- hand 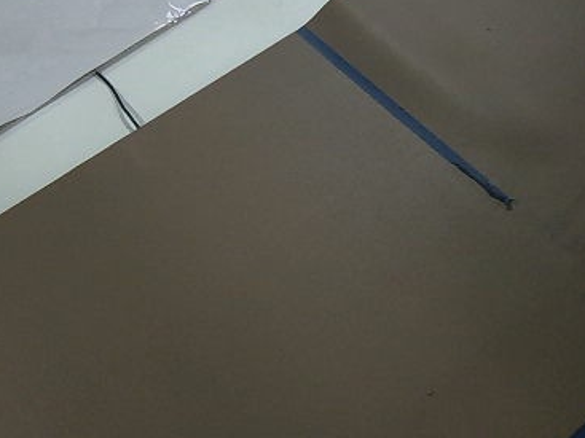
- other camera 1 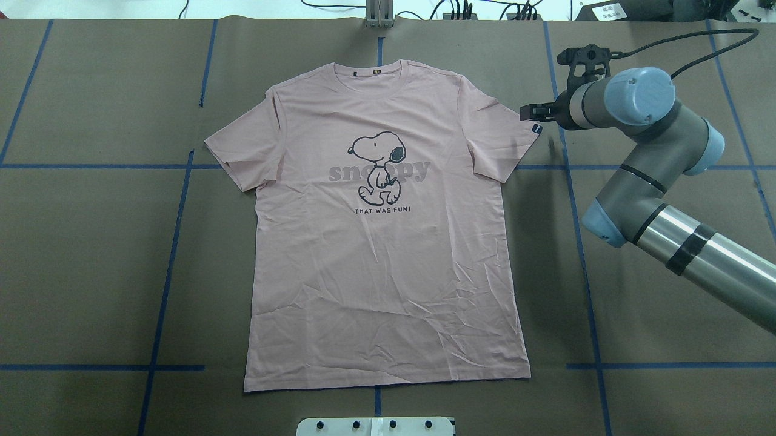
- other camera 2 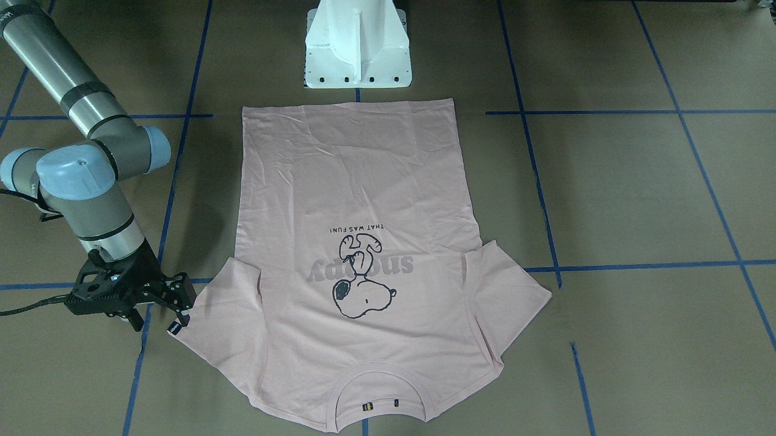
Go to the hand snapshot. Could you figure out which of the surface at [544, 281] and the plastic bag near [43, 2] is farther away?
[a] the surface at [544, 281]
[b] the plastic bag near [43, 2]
[b]
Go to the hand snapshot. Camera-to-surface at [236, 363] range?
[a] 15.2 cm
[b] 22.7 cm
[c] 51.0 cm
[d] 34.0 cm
[c]
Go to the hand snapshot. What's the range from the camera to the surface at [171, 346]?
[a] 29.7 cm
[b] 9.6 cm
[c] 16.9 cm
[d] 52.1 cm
[d]
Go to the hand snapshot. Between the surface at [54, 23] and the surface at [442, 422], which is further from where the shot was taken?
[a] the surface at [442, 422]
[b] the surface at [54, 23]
[b]
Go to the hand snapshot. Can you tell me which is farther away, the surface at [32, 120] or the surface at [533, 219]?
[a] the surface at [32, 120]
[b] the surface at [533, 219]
[a]
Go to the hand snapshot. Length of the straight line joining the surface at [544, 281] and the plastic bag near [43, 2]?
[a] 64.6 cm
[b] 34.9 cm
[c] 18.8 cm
[a]
